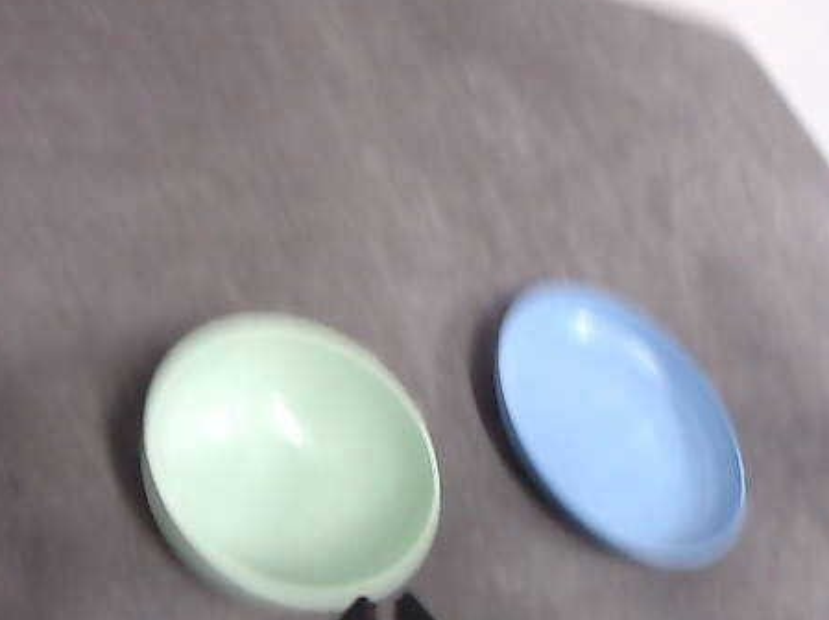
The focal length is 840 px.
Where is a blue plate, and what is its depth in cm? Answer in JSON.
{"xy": [624, 419], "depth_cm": 57.0}
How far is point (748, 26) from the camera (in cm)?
109.9
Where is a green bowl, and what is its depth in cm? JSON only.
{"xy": [290, 456], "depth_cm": 40.7}
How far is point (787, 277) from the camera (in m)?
0.815
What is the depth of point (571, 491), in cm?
50.8
